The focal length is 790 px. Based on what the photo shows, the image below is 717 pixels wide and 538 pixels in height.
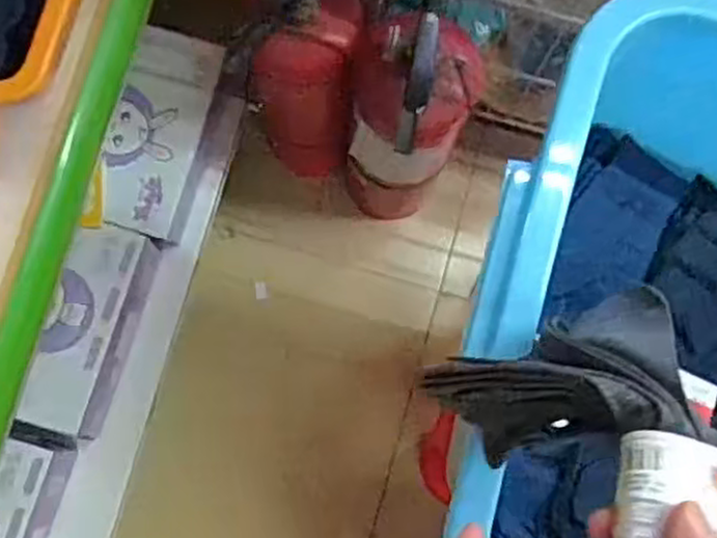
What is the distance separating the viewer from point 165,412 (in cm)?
116.5

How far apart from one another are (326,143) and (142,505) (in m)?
0.591

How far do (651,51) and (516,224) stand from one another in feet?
1.195

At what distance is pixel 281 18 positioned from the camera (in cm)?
81.1

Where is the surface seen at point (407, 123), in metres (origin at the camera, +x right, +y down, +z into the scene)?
(0.045, -0.134, 0.728)

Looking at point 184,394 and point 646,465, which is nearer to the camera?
point 646,465

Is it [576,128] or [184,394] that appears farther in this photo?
[184,394]

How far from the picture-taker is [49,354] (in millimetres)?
887

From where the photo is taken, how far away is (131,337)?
0.971m

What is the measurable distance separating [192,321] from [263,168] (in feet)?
0.802

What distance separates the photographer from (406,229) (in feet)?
3.682

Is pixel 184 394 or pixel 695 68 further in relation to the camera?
pixel 184 394

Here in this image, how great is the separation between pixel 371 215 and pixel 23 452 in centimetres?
54.2

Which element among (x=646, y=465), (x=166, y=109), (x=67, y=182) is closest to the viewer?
(x=646, y=465)

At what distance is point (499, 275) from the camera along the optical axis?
0.416 m

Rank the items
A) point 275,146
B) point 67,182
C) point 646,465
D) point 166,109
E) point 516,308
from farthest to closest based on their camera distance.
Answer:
1. point 275,146
2. point 166,109
3. point 67,182
4. point 516,308
5. point 646,465

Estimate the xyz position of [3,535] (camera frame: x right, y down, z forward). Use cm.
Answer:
(-38.3, 28.8, 85.5)

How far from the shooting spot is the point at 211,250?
113.9cm

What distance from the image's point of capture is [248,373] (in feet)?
3.846

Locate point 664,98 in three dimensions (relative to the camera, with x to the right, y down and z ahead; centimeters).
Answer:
(27.1, -15.1, 69.8)

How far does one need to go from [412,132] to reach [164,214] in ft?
1.157

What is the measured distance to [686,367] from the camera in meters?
0.593

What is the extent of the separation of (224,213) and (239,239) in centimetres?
4.2
